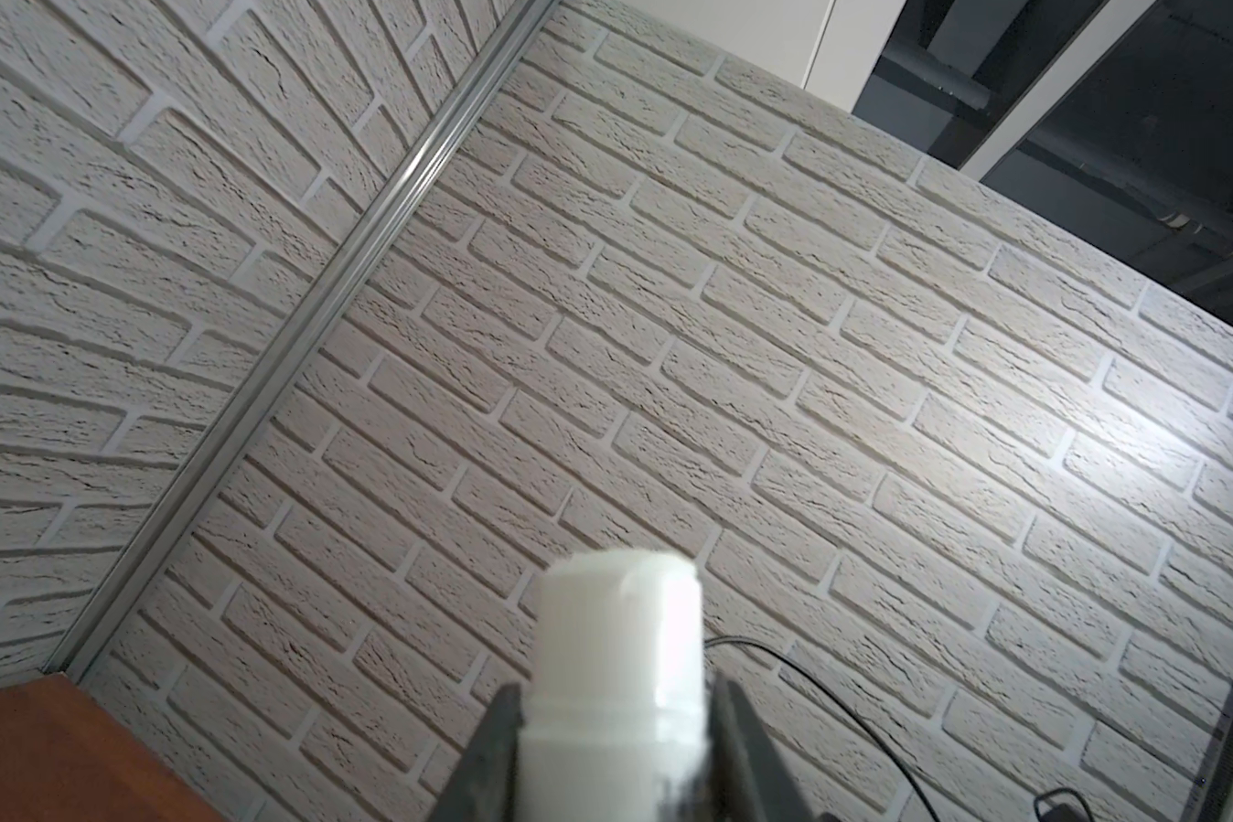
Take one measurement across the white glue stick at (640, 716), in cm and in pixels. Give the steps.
True size ≈ 2.3 cm
Endpoints: (524, 716), (706, 716)
Apparent size = 706 − 524 = 182 px
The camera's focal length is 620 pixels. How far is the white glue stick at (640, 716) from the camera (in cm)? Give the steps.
Depth = focal length × true size / apparent size = 620 × 2.3 / 182 = 7.8 cm
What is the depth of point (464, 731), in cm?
63.0
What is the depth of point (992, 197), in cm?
70.2
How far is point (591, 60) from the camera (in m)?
0.775
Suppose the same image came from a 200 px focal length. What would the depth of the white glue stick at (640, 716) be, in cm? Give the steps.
Depth = focal length × true size / apparent size = 200 × 2.3 / 182 = 2.5 cm
